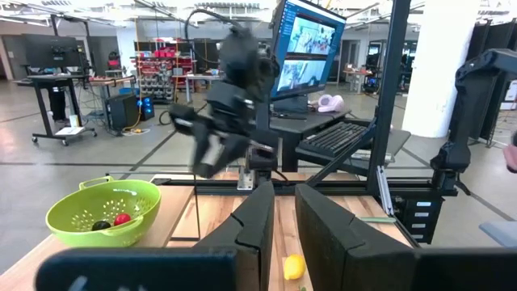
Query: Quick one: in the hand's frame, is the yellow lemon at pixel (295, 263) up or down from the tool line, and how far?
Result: down 29.0 cm
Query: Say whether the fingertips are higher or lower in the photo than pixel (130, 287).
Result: higher
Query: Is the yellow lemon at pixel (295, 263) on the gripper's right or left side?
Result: right
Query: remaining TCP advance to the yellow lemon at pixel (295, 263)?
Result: 26.5 cm
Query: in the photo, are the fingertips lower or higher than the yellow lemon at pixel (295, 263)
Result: higher
